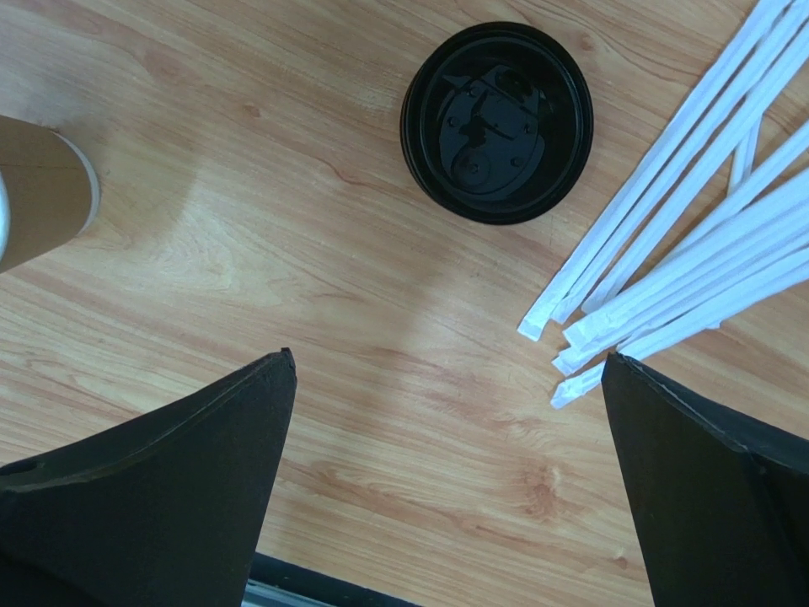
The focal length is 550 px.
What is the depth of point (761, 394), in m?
0.355
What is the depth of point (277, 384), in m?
0.136
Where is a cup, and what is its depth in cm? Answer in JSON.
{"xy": [8, 190], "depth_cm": 21.0}
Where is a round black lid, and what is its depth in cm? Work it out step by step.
Pixel: (495, 115)
Endpoints: (454, 211), (543, 33)
Apparent size = sqrt((543 - 454)^2 + (211 - 33)^2) = 199 px
True size: about 9.4 cm
Distance = focal length * true size / apparent size = 550 * 9.4 / 199 = 26.0 cm
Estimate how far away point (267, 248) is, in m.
0.309
